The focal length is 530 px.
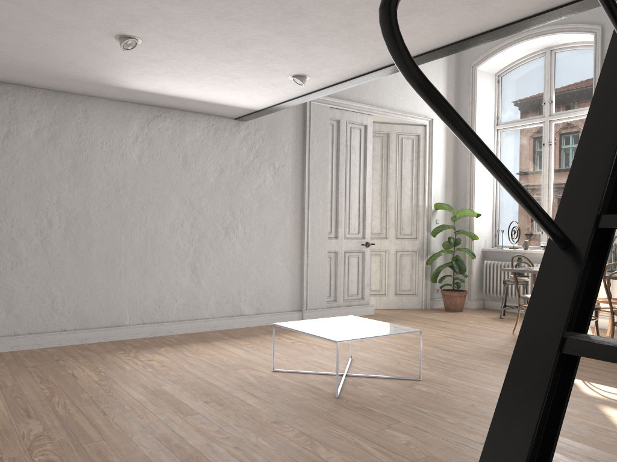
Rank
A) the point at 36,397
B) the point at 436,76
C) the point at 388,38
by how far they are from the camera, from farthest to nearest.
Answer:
the point at 436,76 > the point at 36,397 > the point at 388,38

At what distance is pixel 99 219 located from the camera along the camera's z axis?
539 centimetres

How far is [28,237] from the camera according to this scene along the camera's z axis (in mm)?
5015

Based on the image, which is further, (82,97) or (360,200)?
(360,200)

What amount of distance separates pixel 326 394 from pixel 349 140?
4.34 metres

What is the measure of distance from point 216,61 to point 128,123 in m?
1.82

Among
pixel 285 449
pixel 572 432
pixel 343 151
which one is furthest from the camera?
pixel 343 151

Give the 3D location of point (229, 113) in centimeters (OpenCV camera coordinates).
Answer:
(-89, -137, 597)

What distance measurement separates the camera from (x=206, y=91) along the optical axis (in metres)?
5.06

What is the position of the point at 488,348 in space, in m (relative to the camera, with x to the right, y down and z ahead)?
(1.83, 1.14, 5.42)

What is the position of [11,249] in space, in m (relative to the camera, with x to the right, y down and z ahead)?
(-2.75, 0.13, 4.94)

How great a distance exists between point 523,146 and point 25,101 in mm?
6746

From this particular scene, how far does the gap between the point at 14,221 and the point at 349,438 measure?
148 inches

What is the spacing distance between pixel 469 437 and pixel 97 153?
432cm

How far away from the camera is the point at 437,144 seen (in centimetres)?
831

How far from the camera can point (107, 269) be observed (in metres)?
5.44

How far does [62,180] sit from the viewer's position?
5182 mm

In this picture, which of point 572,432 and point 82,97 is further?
point 82,97

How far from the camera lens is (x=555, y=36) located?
24.1 ft

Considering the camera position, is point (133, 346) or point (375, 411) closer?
point (375, 411)

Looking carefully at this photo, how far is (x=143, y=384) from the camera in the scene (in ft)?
13.0

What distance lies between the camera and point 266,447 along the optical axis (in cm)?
283

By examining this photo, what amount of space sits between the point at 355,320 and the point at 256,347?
3.93ft
